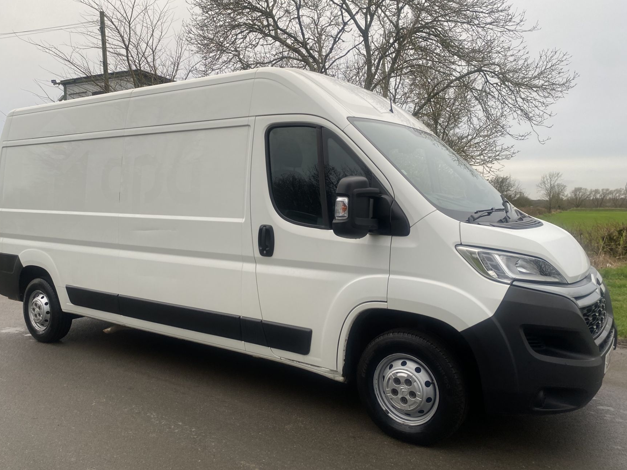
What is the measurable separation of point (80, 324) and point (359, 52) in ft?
38.8

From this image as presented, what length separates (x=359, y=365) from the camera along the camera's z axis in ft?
12.3

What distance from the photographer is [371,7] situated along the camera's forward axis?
50.9 ft

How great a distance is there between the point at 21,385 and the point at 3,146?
2.97 metres

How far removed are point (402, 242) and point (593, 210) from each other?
2226 centimetres

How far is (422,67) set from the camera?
14450 mm

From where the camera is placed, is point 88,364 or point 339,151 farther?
point 88,364

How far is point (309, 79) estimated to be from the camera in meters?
4.03

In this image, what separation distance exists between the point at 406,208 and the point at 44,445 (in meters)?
2.80

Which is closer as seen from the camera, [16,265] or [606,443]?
[606,443]

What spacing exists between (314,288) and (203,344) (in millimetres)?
2517

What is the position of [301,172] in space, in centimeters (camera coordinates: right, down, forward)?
(-9, -45, 393)

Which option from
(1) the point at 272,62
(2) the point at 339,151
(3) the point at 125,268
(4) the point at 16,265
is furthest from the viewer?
(1) the point at 272,62

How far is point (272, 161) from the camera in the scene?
4073mm

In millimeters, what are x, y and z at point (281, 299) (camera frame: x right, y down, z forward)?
(-232, 467, 3994)

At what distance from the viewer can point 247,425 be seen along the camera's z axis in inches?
153

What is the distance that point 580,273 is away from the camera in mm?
3460

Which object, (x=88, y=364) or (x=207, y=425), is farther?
(x=88, y=364)

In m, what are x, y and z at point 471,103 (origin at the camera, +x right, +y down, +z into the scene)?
(4.28, -3.59, 14.91)

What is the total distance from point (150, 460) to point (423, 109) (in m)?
12.9

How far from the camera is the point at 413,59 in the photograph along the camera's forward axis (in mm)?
14788

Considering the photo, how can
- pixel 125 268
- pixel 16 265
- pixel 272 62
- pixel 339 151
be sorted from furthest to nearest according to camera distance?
pixel 272 62 → pixel 16 265 → pixel 125 268 → pixel 339 151

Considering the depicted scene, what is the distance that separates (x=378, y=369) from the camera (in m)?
3.67
